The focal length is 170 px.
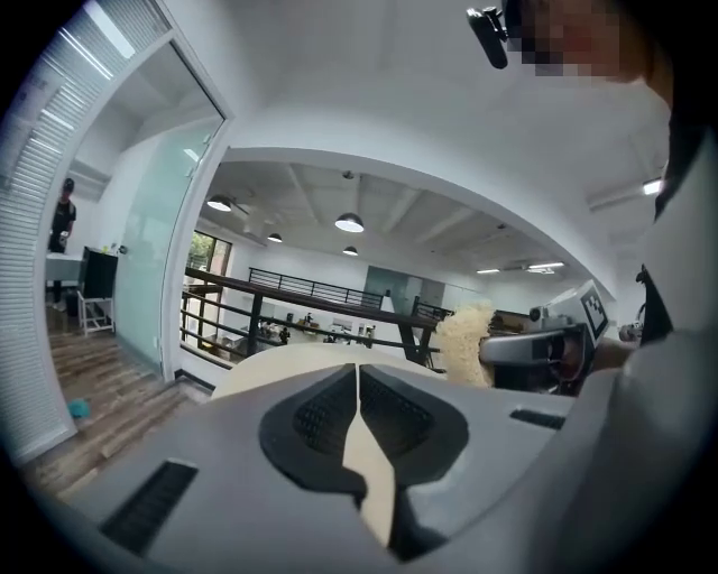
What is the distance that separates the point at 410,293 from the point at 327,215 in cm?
446.2

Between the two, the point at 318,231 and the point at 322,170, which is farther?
the point at 318,231

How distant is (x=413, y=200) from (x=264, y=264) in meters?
6.01

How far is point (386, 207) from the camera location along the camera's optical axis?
4.73 m

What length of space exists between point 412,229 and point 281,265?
17.125 ft

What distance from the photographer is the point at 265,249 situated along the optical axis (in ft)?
21.24

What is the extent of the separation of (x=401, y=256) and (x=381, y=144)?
18.416 feet

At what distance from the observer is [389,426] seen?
76 millimetres

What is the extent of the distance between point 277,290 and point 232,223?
496.7cm

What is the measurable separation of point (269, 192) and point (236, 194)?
942mm

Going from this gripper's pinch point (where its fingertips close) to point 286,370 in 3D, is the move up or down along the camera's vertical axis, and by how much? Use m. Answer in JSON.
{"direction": "down", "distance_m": 0.295}

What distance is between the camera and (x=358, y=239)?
252.60 inches

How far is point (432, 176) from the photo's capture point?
3.865 ft

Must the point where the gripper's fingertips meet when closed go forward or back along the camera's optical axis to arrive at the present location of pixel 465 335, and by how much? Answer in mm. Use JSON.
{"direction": "forward", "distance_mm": 29}

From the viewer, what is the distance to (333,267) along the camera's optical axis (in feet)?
21.80

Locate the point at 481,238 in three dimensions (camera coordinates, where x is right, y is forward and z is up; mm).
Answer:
(3951, 4564, 1448)

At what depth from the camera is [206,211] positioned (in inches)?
127.24

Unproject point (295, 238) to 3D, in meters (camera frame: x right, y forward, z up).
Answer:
(-2.446, 6.372, 1.811)

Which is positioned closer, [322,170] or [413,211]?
[322,170]

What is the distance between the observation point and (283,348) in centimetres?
79.0

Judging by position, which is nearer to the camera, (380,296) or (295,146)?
(295,146)

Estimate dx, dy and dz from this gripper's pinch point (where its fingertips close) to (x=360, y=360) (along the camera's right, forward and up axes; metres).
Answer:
(0.010, 0.746, -0.358)

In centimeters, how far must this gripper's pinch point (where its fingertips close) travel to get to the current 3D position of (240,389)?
55.9

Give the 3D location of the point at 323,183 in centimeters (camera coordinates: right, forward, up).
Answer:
(-85.1, 387.8, 255.3)

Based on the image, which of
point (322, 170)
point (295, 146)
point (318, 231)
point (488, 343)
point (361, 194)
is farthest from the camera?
point (318, 231)

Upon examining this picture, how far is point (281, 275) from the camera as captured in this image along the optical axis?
6450mm

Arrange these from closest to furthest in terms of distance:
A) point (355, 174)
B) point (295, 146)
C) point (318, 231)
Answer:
point (295, 146)
point (355, 174)
point (318, 231)
